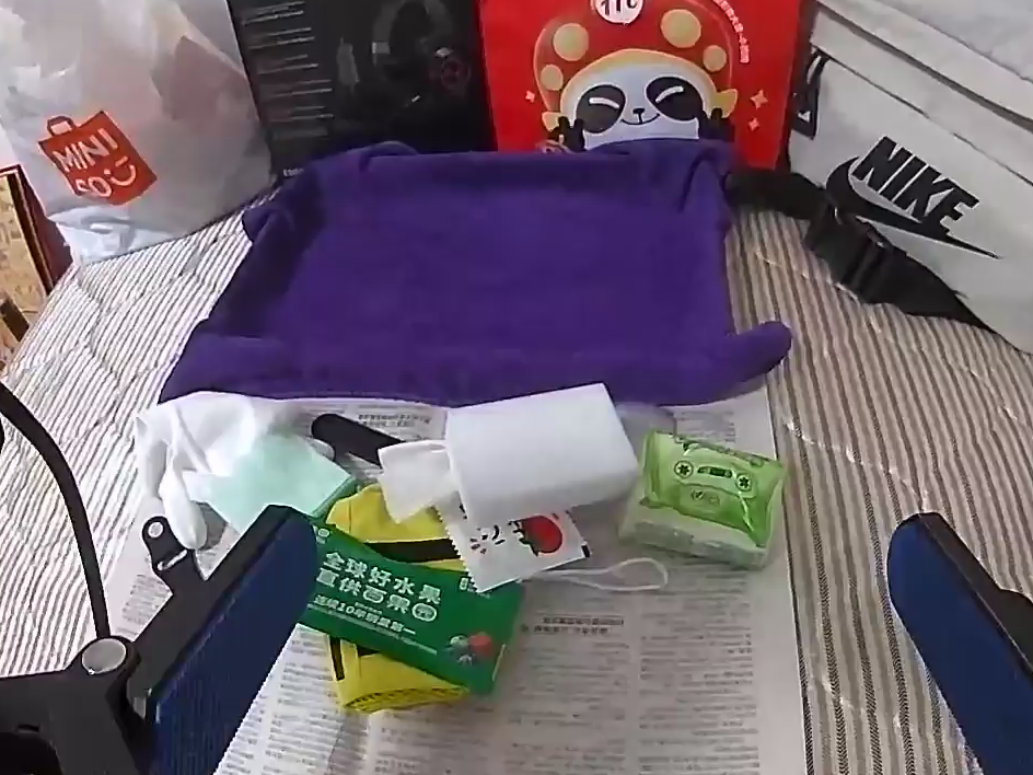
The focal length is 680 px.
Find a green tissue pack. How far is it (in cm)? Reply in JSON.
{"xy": [701, 497], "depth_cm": 30.9}
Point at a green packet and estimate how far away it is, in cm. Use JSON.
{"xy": [422, 616], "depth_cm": 27.0}
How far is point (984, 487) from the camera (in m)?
0.331
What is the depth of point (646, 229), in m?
0.490
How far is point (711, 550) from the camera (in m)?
0.304
